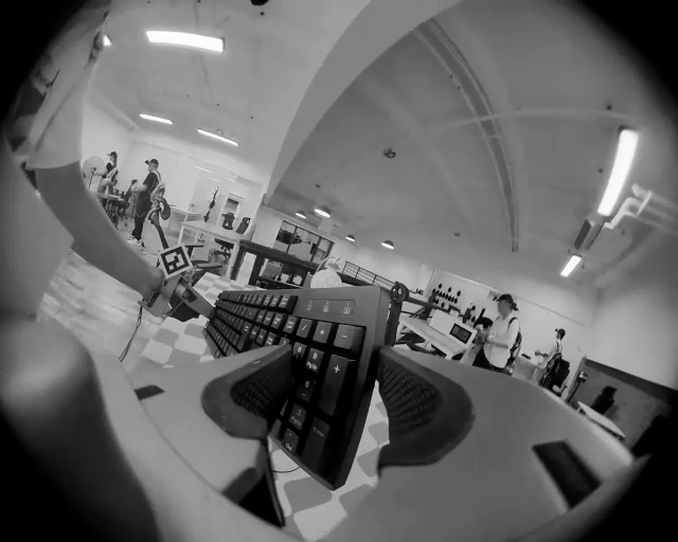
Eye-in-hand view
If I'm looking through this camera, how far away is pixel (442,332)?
1.82 m

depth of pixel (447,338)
1.71 m

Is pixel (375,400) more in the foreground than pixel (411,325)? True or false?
true

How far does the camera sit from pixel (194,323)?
0.43 m

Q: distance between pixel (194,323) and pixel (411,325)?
1.95 m

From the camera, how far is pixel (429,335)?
1.63 m

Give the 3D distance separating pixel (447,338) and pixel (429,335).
0.37 m

